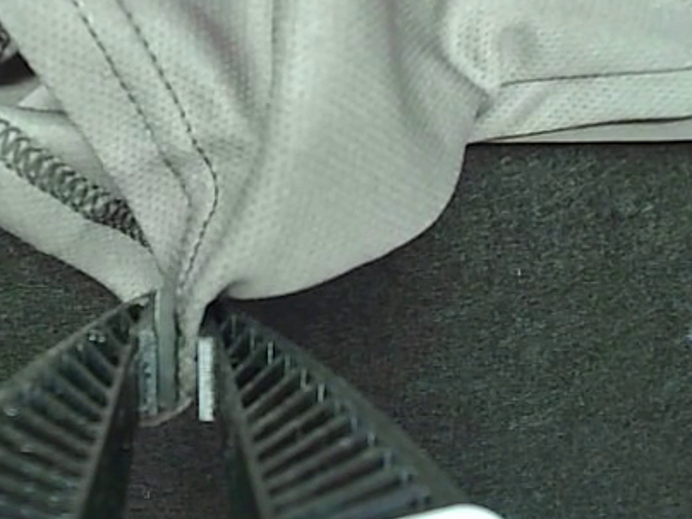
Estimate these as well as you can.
From where the picture was taken, the surface at [479, 250] is about 181 mm away.
The additional distance from the camera to the surface at [531, 280], beyond the surface at [167, 61], is 50 mm.
The depth of the surface at [629, 425] is 208 mm.
